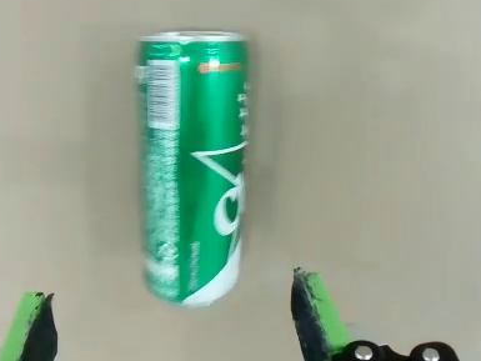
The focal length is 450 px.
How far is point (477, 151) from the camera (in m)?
0.222
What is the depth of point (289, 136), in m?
0.237
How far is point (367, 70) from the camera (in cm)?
21.9
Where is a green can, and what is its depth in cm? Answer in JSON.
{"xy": [193, 73], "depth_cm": 18.9}
